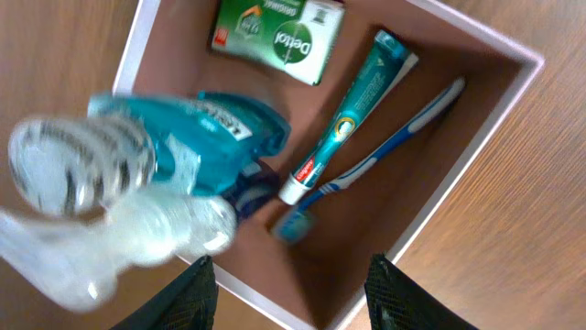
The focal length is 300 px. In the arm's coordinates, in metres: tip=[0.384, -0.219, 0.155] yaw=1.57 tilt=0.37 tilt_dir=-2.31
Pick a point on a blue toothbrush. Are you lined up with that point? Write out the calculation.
Blue toothbrush: at (392, 142)
Spot straight below the gripper: (346, 170)
Offset right in the picture ≈ 0.034 m
Offset up in the picture ≈ 0.025 m
Picture right, in the arm's axes = (cos(yaw), sin(yaw)) = (cos(1.57), sin(1.57)) = (0.001, 1.000)
Picture up, in the arm's axes = (-sin(yaw), cos(yaw)) = (-1.000, 0.001)
Move = offset right × picture right + offset up × picture up = 0.034 × (0.001, 1.000) + 0.025 × (-1.000, 0.001) = (-0.025, 0.034) m
Goal = tip + move = (0.384, -0.219) + (-0.025, 0.034) = (0.359, -0.185) m
Length of the move = √((-0.025)² + 0.034²) = 0.042 m
Lined up (within 0.02 m)? 0.042 ≥ 0.02, so no
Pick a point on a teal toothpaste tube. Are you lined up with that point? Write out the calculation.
Teal toothpaste tube: at (347, 117)
Spot straight below the gripper: (346, 170)
Offset right in the picture ≈ 0.001 m
Offset up in the picture ≈ 0.043 m
Picture right, in the arm's axes = (cos(yaw), sin(yaw)) = (cos(1.57), sin(1.57)) = (0.001, 1.000)
Picture up, in the arm's axes = (-sin(yaw), cos(yaw)) = (-1.000, 0.001)
Move = offset right × picture right + offset up × picture up = 0.001 × (0.001, 1.000) + 0.043 × (-1.000, 0.001) = (-0.043, 0.001) m
Goal = tip + move = (0.384, -0.219) + (-0.043, 0.001) = (0.341, -0.218) m
Length of the move = √((-0.043)² + 0.001²) = 0.043 m
Lined up (within 0.02 m)? 0.043 ≥ 0.02, so no
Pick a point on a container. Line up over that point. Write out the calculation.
Container: at (510, 91)
Spot straight below the gripper: (346, 170)
Offset right in the picture ≈ 0.080 m
Offset up in the picture ≈ 0.060 m
Picture right, in the arm's axes = (cos(yaw), sin(yaw)) = (cos(1.57), sin(1.57)) = (0.001, 1.000)
Picture up, in the arm's axes = (-sin(yaw), cos(yaw)) = (-1.000, 0.001)
Move = offset right × picture right + offset up × picture up = 0.080 × (0.001, 1.000) + 0.060 × (-1.000, 0.001) = (-0.060, 0.080) m
Goal = tip + move = (0.384, -0.219) + (-0.060, 0.080) = (0.324, -0.139) m
Length of the move = √((-0.060)² + 0.080²) = 0.100 m
Already lined up (within 0.02 m)? 0.100 ≥ 0.02, so no
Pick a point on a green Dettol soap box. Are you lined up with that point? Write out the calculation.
Green Dettol soap box: at (279, 38)
Spot straight below the gripper: (346, 170)
Offset right in the picture ≈ -0.047 m
Offset up in the picture ≈ 0.098 m
Picture right, in the arm's axes = (cos(yaw), sin(yaw)) = (cos(1.57), sin(1.57)) = (0.001, 1.000)
Picture up, in the arm's axes = (-sin(yaw), cos(yaw)) = (-1.000, 0.001)
Move = offset right × picture right + offset up × picture up = -0.047 × (0.001, 1.000) + 0.098 × (-1.000, 0.001) = (-0.098, -0.047) m
Goal = tip + move = (0.384, -0.219) + (-0.098, -0.047) = (0.286, -0.266) m
Length of the move = √((-0.098)² + (-0.047)²) = 0.109 m
Lined up (within 0.02 m)? 0.109 ≥ 0.02, so no
